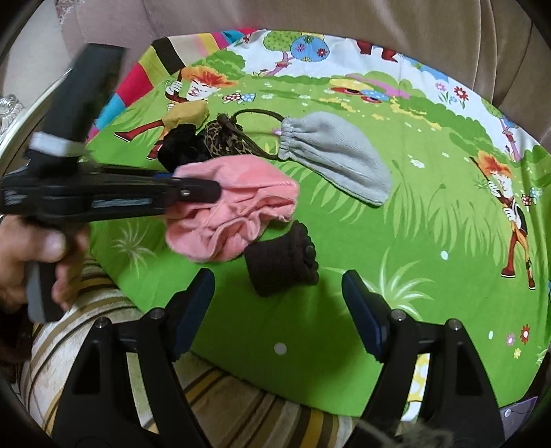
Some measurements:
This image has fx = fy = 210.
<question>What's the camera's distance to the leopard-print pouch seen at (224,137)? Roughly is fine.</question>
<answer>around 22 cm</answer>
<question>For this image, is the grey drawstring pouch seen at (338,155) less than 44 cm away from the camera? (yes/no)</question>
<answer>yes</answer>
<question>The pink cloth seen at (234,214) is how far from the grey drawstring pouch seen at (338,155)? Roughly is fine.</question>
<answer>around 12 cm</answer>
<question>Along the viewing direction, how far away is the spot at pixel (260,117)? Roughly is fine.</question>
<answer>around 28 cm</answer>
